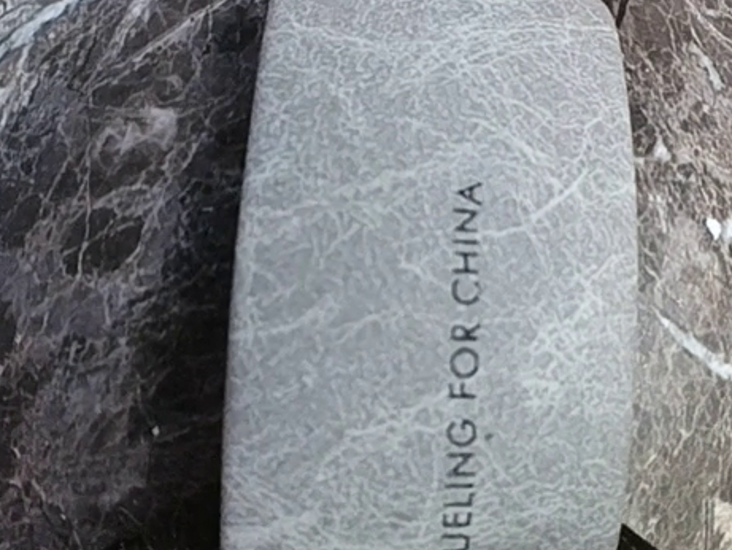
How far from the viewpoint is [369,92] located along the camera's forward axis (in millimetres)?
81

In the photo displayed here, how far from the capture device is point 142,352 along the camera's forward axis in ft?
0.348

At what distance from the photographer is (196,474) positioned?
10.4 cm

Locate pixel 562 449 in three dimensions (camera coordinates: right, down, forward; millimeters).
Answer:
(30, 27, 77)

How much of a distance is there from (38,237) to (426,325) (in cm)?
8.8

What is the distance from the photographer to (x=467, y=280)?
3.12 inches

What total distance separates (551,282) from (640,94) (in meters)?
0.079

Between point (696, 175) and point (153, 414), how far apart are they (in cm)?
14.4

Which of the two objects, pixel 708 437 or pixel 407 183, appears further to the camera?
pixel 708 437

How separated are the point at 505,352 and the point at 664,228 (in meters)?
0.073

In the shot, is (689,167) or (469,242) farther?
(689,167)

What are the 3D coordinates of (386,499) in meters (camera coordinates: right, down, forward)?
(0.003, 0.032, 0.074)

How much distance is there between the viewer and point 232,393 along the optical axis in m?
0.074

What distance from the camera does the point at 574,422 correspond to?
3.08 inches

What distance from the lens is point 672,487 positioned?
115mm

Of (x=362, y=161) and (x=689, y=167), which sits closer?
(x=362, y=161)

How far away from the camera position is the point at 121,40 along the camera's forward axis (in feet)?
0.372

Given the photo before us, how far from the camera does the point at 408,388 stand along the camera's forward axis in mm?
76

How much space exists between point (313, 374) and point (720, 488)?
11.7 cm

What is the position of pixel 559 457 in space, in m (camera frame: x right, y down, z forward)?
(0.030, 0.028, 0.077)

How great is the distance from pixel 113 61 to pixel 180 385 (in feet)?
0.251
